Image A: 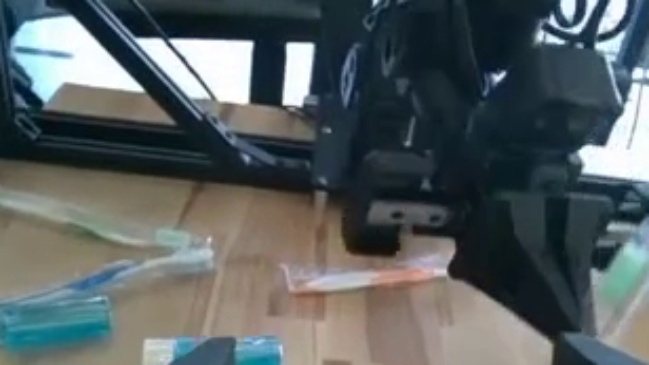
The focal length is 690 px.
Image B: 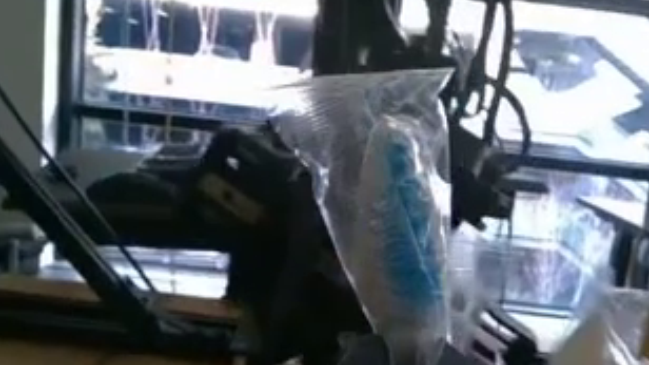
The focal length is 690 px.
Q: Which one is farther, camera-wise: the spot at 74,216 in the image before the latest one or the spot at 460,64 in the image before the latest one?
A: the spot at 74,216 in the image before the latest one
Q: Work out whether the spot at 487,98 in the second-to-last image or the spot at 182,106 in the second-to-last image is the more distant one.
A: the spot at 182,106 in the second-to-last image
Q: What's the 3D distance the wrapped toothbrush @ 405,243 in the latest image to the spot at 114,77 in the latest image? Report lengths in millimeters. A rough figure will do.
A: roughly 3654 mm
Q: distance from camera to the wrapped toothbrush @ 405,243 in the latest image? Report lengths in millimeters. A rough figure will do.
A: roughly 97 mm
